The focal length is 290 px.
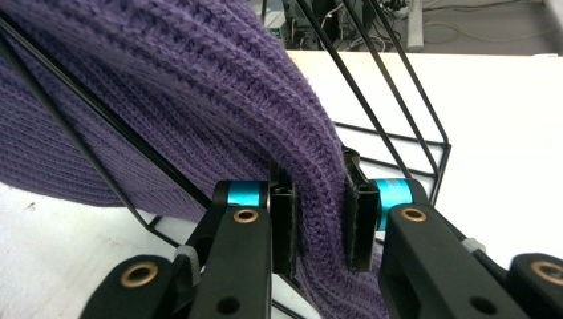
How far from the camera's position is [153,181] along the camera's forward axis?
13.3 cm

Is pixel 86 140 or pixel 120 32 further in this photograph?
pixel 86 140

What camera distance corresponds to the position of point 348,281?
0.10 meters

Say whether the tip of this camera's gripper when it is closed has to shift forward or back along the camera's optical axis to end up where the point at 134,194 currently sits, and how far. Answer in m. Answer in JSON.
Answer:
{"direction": "forward", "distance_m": 0.046}

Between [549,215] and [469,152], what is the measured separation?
0.201 ft

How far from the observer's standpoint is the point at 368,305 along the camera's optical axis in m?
0.12

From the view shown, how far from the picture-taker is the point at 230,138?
0.10 metres

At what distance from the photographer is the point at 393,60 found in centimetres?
33.7

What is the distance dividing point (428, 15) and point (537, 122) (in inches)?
66.47

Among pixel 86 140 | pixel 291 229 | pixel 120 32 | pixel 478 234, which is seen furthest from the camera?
pixel 478 234

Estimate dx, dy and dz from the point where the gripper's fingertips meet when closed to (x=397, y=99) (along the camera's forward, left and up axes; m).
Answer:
(0.075, -0.067, 0.048)

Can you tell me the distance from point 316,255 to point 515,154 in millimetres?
197

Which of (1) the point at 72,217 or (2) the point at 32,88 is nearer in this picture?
(2) the point at 32,88

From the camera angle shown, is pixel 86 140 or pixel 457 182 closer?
pixel 86 140

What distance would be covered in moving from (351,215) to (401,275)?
21 millimetres

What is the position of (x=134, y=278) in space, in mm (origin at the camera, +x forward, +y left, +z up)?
(54, 28, -22)

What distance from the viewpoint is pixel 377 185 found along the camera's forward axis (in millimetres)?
83

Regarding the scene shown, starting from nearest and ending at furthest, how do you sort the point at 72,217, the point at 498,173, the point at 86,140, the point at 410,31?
the point at 86,140
the point at 498,173
the point at 72,217
the point at 410,31

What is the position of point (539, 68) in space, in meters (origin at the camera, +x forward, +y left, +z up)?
(0.279, -0.252, 0.089)

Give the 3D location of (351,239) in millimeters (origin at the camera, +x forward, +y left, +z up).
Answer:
(87, -21, -24)

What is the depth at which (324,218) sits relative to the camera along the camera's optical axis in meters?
0.09

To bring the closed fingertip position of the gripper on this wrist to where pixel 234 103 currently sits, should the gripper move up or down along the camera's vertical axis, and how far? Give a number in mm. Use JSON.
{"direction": "up", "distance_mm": 23}

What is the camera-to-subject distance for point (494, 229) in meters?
0.18

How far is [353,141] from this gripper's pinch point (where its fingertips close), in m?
0.15

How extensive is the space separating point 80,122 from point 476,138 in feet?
0.83

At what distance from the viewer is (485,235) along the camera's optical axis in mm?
175

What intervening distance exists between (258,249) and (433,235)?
0.04 metres
